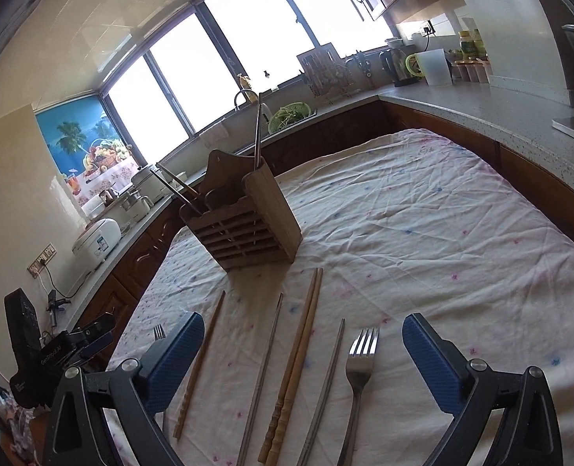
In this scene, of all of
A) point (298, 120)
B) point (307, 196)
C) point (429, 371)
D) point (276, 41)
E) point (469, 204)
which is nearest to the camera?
point (429, 371)

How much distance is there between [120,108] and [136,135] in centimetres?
38.8

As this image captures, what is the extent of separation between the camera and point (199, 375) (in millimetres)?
243

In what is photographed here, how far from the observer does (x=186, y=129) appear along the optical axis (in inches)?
76.31

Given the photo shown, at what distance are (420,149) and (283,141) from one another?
0.92m

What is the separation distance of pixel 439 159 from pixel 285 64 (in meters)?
1.72

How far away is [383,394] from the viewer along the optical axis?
0.14 metres

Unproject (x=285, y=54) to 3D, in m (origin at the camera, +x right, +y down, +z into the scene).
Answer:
(-0.039, -1.404, 1.517)

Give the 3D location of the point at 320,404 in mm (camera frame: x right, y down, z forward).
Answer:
(25, 141, 161)

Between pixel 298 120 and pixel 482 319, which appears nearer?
pixel 482 319

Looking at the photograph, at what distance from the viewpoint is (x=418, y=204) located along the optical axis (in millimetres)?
299

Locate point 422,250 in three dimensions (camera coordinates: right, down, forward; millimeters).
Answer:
(149, 19, 236)

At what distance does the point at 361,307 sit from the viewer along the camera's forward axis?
224mm

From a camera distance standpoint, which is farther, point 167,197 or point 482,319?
point 167,197

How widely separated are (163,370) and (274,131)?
5.008 ft

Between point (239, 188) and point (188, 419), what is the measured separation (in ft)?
1.05

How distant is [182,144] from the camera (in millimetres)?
1979

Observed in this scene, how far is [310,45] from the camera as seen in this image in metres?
1.46

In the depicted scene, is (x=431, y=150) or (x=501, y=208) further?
(x=431, y=150)

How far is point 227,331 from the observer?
28.8 cm

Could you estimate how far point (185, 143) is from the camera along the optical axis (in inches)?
77.40

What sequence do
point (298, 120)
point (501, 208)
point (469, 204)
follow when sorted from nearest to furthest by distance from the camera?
point (501, 208)
point (469, 204)
point (298, 120)

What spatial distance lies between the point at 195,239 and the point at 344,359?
54.7 centimetres
